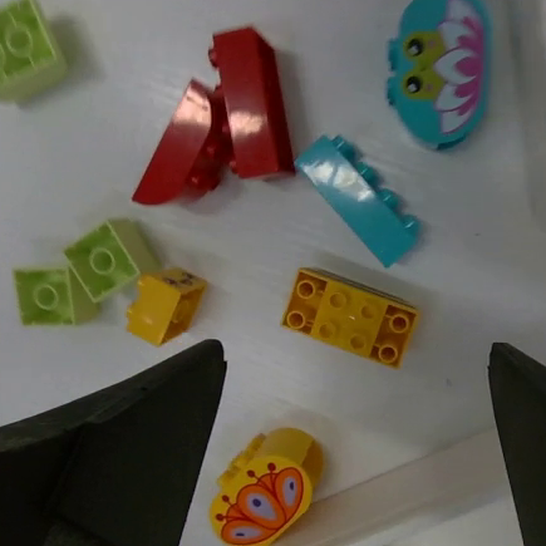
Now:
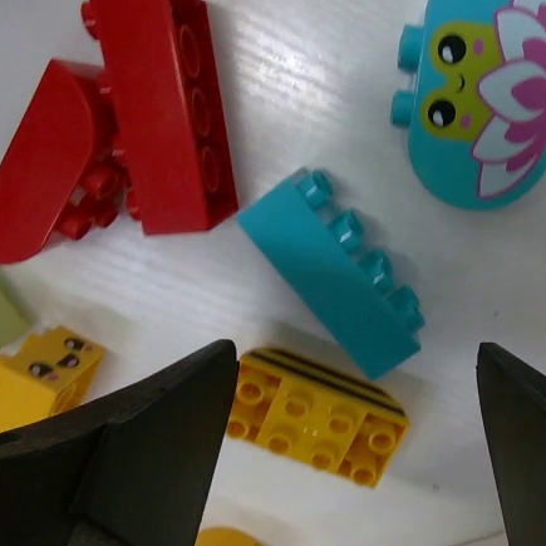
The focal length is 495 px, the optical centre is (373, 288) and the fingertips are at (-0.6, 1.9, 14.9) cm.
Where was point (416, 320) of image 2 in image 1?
[416, 228]
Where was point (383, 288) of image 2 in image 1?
[391, 205]
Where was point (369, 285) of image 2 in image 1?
[381, 202]
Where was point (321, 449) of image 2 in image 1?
[357, 333]
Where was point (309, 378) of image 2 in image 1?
[346, 282]
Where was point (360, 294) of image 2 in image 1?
[376, 208]
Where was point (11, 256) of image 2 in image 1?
[160, 199]
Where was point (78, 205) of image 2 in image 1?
[200, 166]
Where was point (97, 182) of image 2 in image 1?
[211, 150]
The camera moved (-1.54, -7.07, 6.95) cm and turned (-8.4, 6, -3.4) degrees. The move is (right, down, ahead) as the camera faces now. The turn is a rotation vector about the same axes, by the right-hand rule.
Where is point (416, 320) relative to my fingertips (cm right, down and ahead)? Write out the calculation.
Same point in image 1: (416, 228)
Lens distortion: small
With the camera's turn undone = (416, 228) rotated by (8.4, -6, 3.4) degrees = (370, 154)
Shift in y = 154 - 320 = -166 px
Pixels from centre = 154 - 288 = -134 px
Depth = (focal length * move down - pixels from centre * move ahead) / shift = (495 * (-7.07) - (-134) * 6.95) / (-166) = (-3499.65 - (-931.3)) / (-166) = -2568.35 / (-166) = 15.5 cm
Right of the camera = (x - centre x) * depth / focal length = (416 - 373) * 15.5 / 495 = 1.3 cm
Down from the camera = (y - centre y) * depth / focal length = (320 - 288) * 15.5 / 495 = 1.0 cm
Offset = (right, down, depth) - fingertips = (1.3, 1.0, 15.5) - (-0.6, 1.9, 14.9) = (1.9, -0.9, 0.6) cm
Would the fingertips close on that exact spot? maybe
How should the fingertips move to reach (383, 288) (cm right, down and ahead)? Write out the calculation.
Same point in image 1: (391, 205)
Lens distortion: small
With the camera's turn undone = (391, 205) rotated by (8.4, -6, 3.4) degrees = (346, 127)
Shift in y = 127 - 288 = -161 px
Pixels from centre = 127 - 288 = -161 px
Depth = (focal length * move down - pixels from centre * move ahead) / shift = (495 * (-7.07) - (-161) * 6.95) / (-161) = (-3499.65 - (-1118.95)) / (-161) = -2380.7 / (-161) = 14.8 cm
Right of the camera = (x - centre x) * depth / focal length = (383 - 373) * 14.8 / 495 = 0.3 cm
Down from the camera = (y - centre y) * depth / focal length = (288 - 288) * 14.8 / 495 = 0.0 cm
Offset = (right, down, depth) - fingertips = (0.3, 0.0, 14.8) - (-0.6, 1.9, 14.9) = (0.9, -1.9, -0.1) cm
Would the fingertips close on that exact spot? maybe
